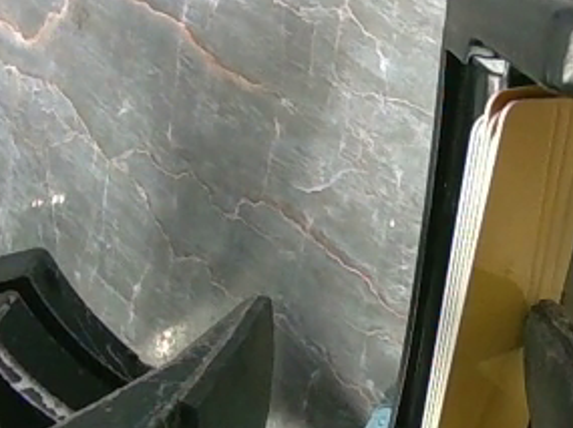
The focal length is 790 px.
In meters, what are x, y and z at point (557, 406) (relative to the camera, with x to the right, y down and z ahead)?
(0.040, 0.029, 0.113)

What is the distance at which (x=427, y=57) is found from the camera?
0.186 m

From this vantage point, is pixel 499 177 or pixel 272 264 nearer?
pixel 499 177

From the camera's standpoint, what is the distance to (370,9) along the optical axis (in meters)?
0.193

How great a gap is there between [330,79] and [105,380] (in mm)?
96

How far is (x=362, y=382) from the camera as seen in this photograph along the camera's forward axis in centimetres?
22.6

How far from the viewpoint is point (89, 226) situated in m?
0.291

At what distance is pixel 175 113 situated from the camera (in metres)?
0.247

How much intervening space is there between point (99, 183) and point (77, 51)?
4.4 cm

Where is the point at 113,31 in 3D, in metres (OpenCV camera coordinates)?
(-0.053, -0.057, 0.255)

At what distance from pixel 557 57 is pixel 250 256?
0.165 m

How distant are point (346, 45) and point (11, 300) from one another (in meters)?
0.100

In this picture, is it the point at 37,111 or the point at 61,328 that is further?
the point at 37,111

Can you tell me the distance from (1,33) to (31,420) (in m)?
0.157

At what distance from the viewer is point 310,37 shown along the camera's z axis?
0.207 metres

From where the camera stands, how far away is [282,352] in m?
0.245

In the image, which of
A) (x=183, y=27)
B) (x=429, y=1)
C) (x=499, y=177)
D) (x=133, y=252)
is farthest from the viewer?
(x=133, y=252)

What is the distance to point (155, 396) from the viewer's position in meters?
0.099

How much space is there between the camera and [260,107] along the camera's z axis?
224mm

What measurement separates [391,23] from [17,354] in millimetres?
113

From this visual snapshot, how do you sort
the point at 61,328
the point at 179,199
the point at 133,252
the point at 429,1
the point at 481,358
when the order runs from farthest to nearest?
1. the point at 133,252
2. the point at 179,199
3. the point at 61,328
4. the point at 429,1
5. the point at 481,358

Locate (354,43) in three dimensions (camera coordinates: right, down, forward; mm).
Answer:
(18, -43, 198)

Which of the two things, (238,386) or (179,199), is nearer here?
(238,386)
